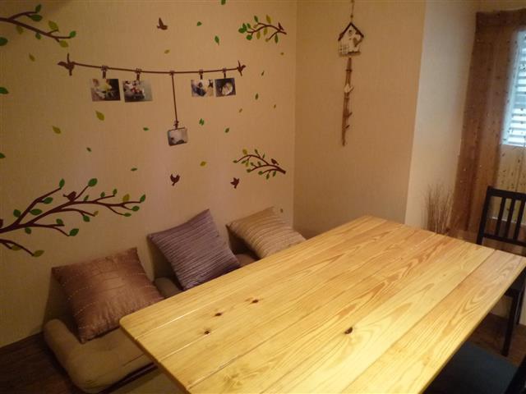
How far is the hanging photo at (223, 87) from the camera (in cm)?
239.2
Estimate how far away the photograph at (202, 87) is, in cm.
227.7
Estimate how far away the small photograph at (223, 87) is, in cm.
239.2
